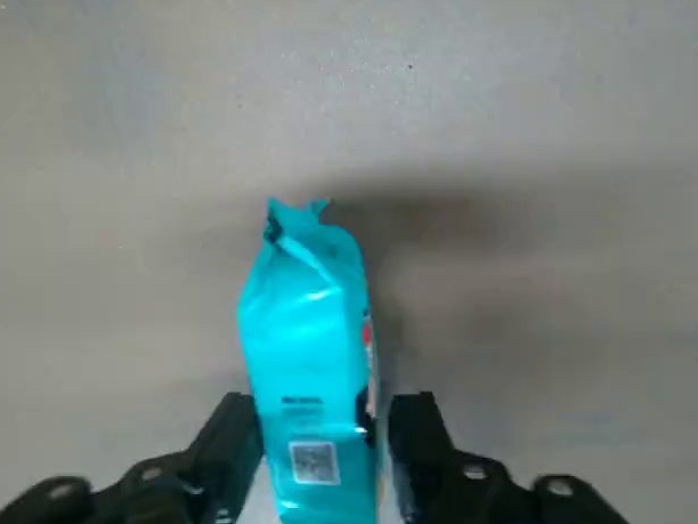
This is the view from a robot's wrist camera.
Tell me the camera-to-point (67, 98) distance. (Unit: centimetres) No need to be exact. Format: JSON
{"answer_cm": 17}
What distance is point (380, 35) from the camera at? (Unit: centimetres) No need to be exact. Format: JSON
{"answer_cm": 15}
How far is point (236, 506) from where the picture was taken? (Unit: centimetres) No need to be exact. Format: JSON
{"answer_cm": 11}
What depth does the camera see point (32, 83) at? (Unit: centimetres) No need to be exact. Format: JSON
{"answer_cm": 17}
